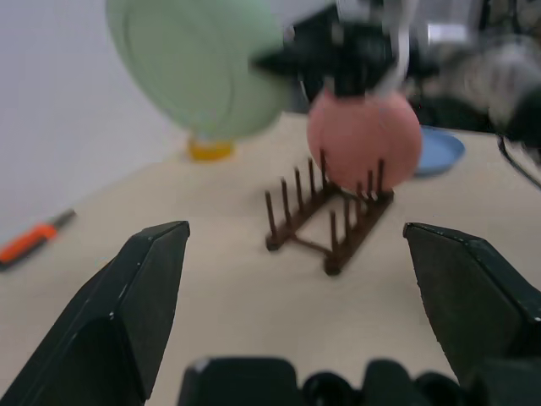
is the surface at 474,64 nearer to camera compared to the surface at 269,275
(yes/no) Yes.
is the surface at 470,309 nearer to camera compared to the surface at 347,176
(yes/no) Yes.
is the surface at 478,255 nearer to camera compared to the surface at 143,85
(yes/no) Yes.
